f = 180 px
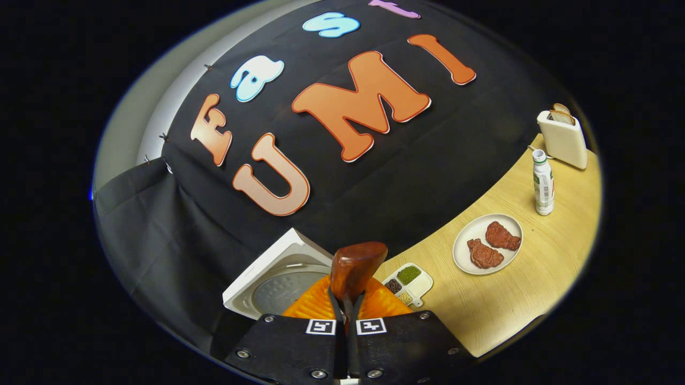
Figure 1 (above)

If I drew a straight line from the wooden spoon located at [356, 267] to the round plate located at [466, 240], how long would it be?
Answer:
47.7 cm
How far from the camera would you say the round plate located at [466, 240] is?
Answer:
39.1 cm
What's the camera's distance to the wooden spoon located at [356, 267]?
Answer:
8.6 cm
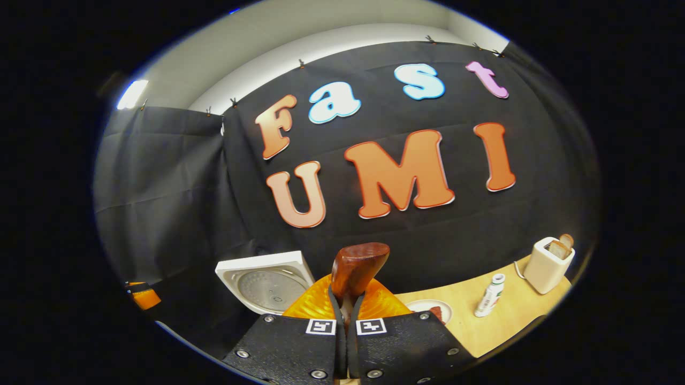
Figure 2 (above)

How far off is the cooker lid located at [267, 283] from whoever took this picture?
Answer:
31.1 cm
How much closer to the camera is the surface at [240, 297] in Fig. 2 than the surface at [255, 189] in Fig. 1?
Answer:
32.7 cm
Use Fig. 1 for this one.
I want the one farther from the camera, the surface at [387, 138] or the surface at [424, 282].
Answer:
The surface at [387, 138]
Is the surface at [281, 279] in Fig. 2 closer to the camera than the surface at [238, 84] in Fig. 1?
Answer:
Yes
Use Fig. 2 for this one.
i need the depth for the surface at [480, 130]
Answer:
45.3 cm
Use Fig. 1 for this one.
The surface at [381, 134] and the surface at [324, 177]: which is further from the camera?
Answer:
The surface at [324, 177]
